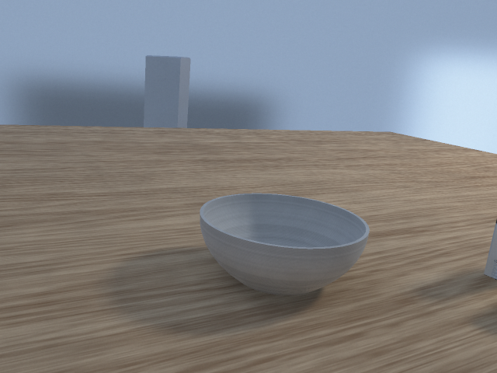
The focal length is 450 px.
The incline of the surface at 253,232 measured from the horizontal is 50 degrees.
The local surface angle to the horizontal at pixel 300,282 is 55 degrees.
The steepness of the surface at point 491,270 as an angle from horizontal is 90 degrees.
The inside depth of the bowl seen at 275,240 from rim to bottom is 1.5 in.
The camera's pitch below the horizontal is 14 degrees.
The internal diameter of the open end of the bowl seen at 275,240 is 4.3 in.
